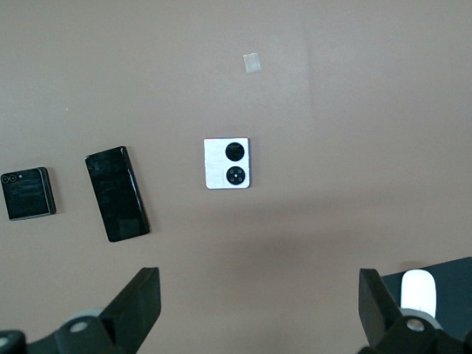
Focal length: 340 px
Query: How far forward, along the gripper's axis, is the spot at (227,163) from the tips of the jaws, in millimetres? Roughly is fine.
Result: About 405 mm along the axis.
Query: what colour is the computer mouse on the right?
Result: white
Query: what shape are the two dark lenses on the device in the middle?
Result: round
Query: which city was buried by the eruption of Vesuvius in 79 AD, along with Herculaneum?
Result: Pompeii
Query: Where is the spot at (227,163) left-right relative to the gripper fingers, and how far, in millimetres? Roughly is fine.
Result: Something like 80 mm to the left.
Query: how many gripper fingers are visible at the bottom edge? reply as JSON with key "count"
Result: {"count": 2}
